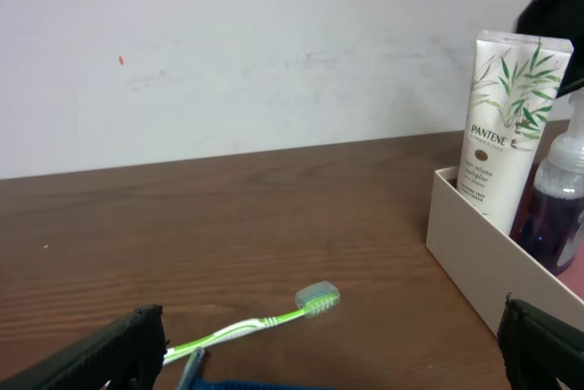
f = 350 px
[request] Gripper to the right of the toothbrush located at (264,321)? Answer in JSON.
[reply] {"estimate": true}
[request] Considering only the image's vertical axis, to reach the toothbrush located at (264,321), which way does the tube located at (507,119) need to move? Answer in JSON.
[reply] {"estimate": "down"}
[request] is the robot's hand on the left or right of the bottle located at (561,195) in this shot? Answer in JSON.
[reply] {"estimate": "left"}
